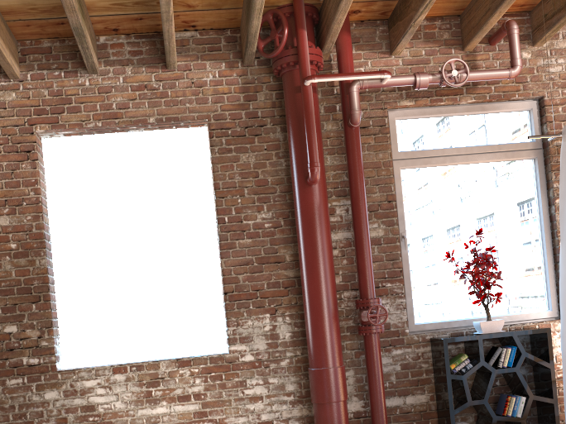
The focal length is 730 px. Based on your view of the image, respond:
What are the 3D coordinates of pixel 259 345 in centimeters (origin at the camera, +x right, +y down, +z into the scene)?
(-18, 102, 551)

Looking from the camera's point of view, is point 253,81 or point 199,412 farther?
point 253,81

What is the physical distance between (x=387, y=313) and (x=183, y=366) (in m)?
1.58

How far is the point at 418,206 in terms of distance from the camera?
233 inches

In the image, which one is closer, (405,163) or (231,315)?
(231,315)

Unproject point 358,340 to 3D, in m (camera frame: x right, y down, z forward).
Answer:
(0.59, 0.99, 5.61)

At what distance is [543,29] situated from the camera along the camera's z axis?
19.5 ft

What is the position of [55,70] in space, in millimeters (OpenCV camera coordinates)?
(-1717, -1055, 5643)

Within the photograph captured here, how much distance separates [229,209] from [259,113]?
2.57 ft

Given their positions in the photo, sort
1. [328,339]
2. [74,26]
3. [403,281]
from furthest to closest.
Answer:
[403,281]
[328,339]
[74,26]

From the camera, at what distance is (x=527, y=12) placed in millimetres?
6162

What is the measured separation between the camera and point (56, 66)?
565 cm

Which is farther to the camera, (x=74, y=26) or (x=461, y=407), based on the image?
(x=461, y=407)

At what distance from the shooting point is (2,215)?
5426 mm

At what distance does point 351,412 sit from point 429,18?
318 cm

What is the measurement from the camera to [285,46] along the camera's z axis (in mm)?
5574

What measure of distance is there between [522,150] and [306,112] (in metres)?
1.93

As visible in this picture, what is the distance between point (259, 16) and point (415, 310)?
8.25 ft

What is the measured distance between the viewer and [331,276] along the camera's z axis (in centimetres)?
537

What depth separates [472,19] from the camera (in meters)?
5.84

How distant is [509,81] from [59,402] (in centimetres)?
431

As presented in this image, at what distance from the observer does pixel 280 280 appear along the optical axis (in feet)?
18.4

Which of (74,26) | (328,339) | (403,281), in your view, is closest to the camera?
(74,26)
